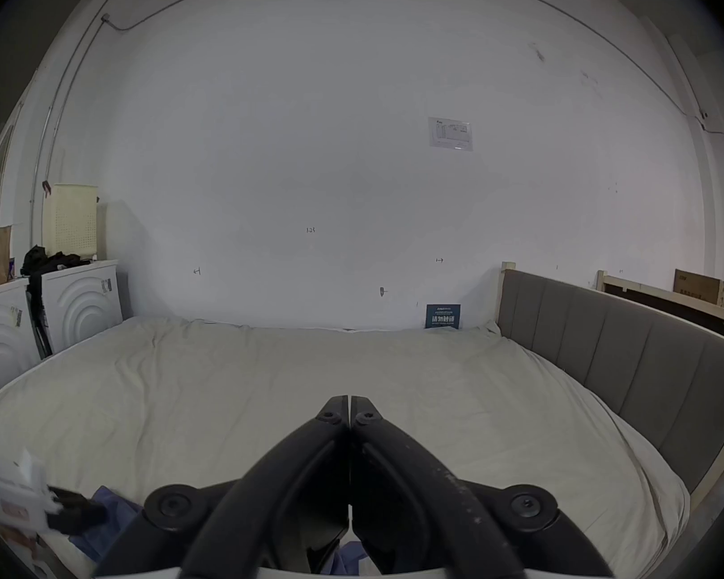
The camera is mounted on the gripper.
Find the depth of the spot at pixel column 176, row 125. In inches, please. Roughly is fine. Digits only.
39
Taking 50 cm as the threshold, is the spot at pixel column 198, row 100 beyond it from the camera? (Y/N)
Y
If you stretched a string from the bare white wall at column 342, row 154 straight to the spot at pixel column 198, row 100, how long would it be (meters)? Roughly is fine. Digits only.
0.96
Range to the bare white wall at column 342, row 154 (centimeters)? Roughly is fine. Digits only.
107
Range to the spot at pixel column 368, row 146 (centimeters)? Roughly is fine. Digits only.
106
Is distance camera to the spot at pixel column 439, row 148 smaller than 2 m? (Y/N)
Y
